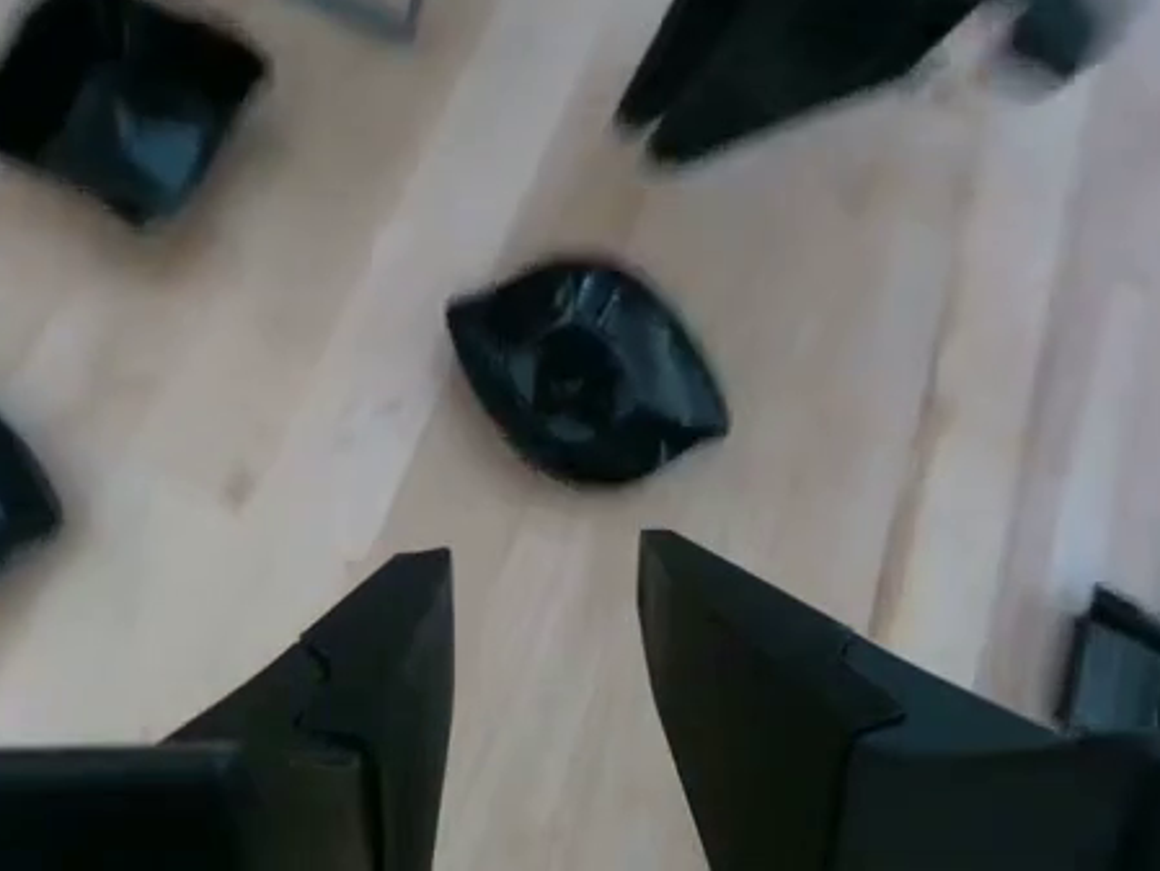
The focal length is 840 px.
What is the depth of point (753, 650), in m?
0.07
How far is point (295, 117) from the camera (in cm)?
33.9
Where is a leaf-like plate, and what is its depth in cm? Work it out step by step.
Location: (585, 368)
Opposite edges: (532, 270), (643, 477)
Apparent span = sqrt((643 - 532)**2 + (477 - 270)**2) = 235 px
Real span ~ 8.6 cm
Distance = focal length * real span / apparent span = 840 * 8.6 / 235 = 30.7 cm
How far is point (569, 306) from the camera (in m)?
0.31
